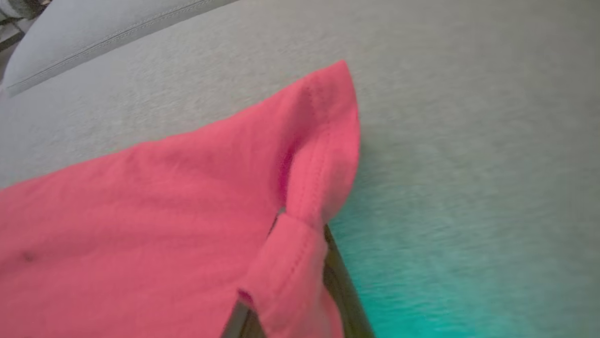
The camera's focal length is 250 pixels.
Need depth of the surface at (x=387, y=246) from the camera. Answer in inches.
3.9 inches or so.
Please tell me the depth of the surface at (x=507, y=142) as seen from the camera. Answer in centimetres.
Looks like 11.4 centimetres.
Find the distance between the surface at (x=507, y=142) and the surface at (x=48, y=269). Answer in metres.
My estimate is 0.220 metres.
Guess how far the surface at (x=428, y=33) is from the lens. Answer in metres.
0.166 metres, roughly.
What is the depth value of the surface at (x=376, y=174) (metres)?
Around 0.116 metres.
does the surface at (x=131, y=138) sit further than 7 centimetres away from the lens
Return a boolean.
True
